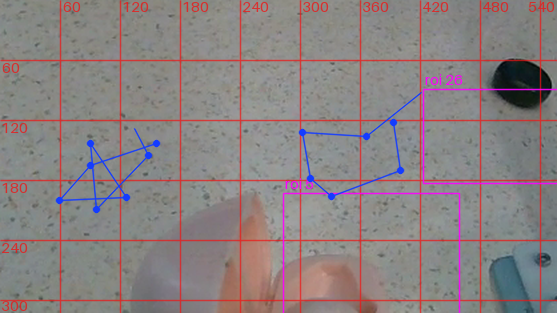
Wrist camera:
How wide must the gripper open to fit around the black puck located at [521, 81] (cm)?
5
